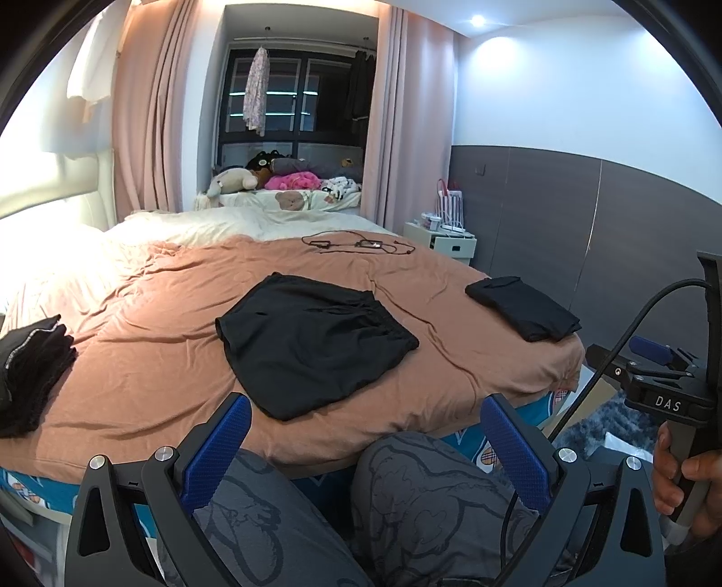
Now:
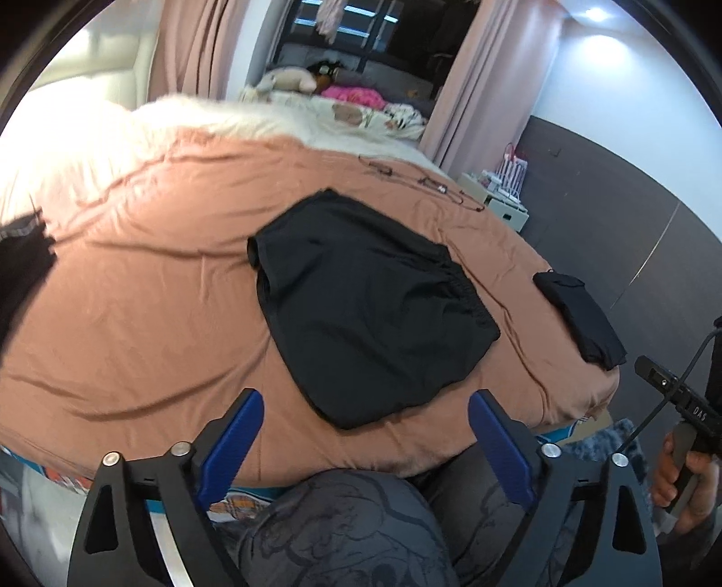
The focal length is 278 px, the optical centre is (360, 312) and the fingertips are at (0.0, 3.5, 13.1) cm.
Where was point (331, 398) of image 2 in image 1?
[274, 404]
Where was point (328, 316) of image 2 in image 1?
[271, 357]
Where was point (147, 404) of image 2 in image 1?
[157, 424]
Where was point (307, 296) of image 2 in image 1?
[256, 349]
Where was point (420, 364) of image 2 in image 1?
[340, 374]
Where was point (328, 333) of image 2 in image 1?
[271, 367]
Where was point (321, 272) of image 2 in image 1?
[265, 332]
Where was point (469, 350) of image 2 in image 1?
[379, 357]
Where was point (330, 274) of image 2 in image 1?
[272, 332]
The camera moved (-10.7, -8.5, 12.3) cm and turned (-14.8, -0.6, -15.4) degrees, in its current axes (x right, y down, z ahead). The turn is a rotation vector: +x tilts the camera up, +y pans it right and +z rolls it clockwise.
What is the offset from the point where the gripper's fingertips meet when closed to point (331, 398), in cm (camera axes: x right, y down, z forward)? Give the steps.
Match in image 1: (274, 404)
Lens distortion: small
Corrected for the turn = (274, 404) rotated by (14.8, 0.6, 15.4) degrees = (269, 305)
Disparity in y = 305 - 398 = -93 px
Pixels from centre = 305 - 312 = -7 px
Depth = (focal length × move down - pixels from centre × move ahead) / disparity = (278 × (-8.5) - (-7) × 12.3) / (-93) = (-2363 - (-86.1)) / (-93) = -2276.9 / (-93) = 24.5 cm
Right of the camera ≈ -2.7 cm
Down from the camera ≈ 7.9 cm
Offset = (right, down, depth) - fingertips = (-2.7, 7.9, 24.5) - (0.0, 3.5, 13.1) = (-2.7, 4.4, 11.4) cm
Between the fingers? no
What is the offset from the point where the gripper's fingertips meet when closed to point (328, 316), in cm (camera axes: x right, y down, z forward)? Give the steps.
Match in image 1: (271, 357)
Lens distortion: small
Corrected for the turn = (271, 357) rotated by (14.8, 0.6, 15.4) degrees = (275, 261)
Disparity in y = 261 - 316 = -55 px
Pixels from centre = 261 - 312 = -51 px
Depth = (focal length × move down - pixels from centre × move ahead) / disparity = (278 × (-8.5) - (-51) × 12.3) / (-55) = (-2363 - (-627.3)) / (-55) = -1735.7 / (-55) = 31.6 cm
Right of the camera = (x - centre x) × depth / focal length = (328 - 360) × 31.6 / 278 = -3.6 cm
Down from the camera = (y - centre y) × depth / focal length = (316 - 312) × 31.6 / 278 = 0.5 cm
Offset = (right, down, depth) - fingertips = (-3.6, 0.5, 31.6) - (0.0, 3.5, 13.1) = (-3.6, -3.0, 18.5) cm
Between the fingers? no
